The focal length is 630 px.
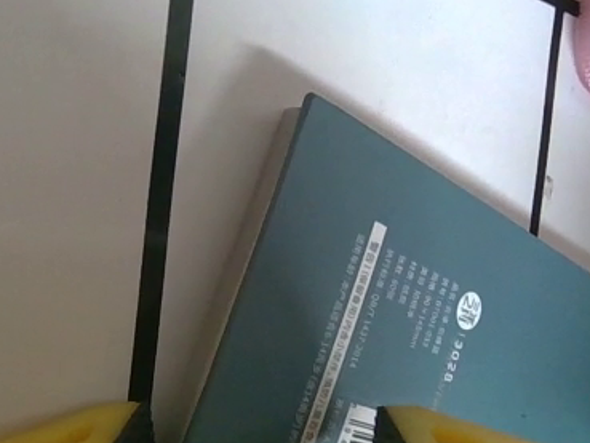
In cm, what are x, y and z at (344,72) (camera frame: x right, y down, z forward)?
(0.9, -2.6, 11.2)

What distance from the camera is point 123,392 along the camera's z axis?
9.2cm

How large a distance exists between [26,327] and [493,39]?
110 millimetres

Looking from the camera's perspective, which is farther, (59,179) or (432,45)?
(432,45)

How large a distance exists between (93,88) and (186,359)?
0.043 m

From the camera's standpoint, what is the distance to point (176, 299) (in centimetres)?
9.6

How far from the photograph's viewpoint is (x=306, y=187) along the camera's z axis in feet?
0.309

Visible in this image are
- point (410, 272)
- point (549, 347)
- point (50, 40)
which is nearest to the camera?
point (50, 40)

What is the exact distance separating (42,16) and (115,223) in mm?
29

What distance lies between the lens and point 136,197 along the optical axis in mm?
90

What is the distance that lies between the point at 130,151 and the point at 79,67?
1.3cm

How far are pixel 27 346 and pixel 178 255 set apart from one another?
2.5 cm

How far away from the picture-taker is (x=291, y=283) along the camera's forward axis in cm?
9.4

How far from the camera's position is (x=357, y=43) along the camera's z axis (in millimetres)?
113

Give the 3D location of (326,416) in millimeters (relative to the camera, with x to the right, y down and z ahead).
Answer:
(5, 30, 99)

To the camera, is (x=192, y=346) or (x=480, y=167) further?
(x=480, y=167)

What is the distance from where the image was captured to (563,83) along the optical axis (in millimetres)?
157

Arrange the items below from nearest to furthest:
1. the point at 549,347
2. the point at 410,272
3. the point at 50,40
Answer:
the point at 50,40 → the point at 410,272 → the point at 549,347

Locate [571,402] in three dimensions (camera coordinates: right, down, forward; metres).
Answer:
(0.061, 0.040, 0.144)

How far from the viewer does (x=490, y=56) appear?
0.137 m

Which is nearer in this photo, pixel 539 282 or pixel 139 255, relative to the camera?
pixel 139 255

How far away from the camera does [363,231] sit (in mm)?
101

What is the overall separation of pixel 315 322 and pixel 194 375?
2.1cm
